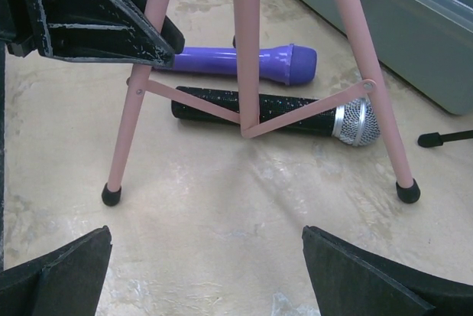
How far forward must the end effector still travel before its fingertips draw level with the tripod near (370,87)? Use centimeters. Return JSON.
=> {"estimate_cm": 12}
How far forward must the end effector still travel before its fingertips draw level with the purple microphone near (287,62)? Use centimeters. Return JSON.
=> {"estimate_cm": 29}
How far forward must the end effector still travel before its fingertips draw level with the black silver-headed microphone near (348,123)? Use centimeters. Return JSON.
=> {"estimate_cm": 19}
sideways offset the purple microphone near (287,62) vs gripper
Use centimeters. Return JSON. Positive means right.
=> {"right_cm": 10}
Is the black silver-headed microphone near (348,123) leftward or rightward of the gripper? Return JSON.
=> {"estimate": "right"}
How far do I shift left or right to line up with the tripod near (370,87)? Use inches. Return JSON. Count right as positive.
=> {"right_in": 5}
